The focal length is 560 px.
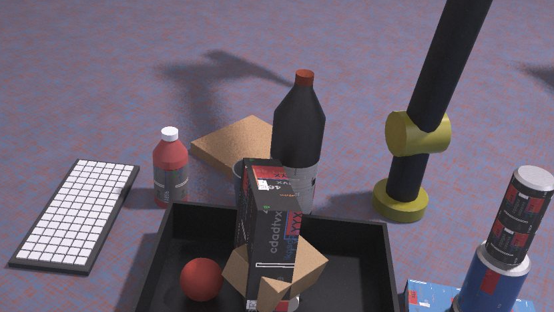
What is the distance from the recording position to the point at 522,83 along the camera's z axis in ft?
5.558

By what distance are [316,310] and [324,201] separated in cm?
28.6

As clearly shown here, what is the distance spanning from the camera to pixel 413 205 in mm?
1089

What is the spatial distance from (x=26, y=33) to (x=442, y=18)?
1300mm

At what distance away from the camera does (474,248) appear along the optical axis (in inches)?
41.41

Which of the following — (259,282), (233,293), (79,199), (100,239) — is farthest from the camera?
(79,199)

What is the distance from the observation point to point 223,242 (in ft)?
3.297

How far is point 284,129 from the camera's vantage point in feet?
3.006

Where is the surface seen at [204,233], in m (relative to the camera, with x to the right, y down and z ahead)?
(-0.129, 0.138, 1.006)

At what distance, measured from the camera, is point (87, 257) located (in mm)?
931

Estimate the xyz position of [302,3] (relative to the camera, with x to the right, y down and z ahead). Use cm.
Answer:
(9.8, -57.8, 213.0)

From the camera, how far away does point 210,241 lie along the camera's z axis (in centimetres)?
100.4

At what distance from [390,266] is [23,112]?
924mm

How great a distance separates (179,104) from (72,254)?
1.864 ft

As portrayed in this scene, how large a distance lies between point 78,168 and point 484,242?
0.772 metres

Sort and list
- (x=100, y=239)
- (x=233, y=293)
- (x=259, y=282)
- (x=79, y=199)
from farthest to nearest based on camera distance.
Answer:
(x=79, y=199), (x=100, y=239), (x=233, y=293), (x=259, y=282)

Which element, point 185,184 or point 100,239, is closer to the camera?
point 100,239

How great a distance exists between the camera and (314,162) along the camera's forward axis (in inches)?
37.70

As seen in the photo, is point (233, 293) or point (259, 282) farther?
point (233, 293)

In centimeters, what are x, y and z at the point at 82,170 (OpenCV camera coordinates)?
(-38.9, 2.9, 112.5)

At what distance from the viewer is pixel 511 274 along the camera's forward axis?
0.750 metres

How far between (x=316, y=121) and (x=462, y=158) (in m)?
0.546
